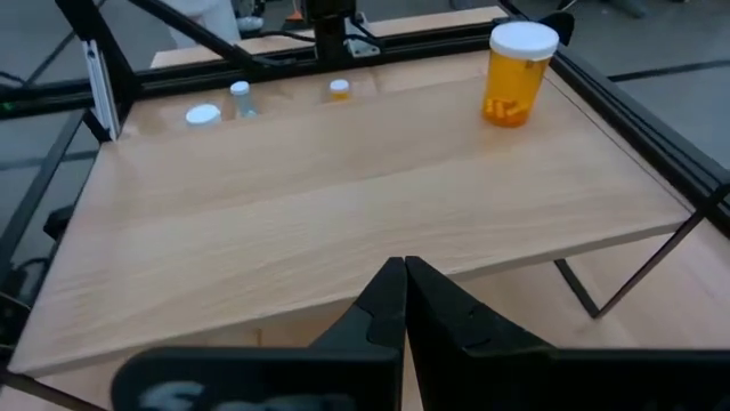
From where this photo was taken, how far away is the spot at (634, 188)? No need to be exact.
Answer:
About 24 cm.
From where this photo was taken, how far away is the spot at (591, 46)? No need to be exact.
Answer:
About 231 cm.
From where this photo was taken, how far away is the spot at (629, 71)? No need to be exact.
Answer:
About 210 cm.
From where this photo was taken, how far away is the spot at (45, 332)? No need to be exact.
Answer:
About 20 cm.
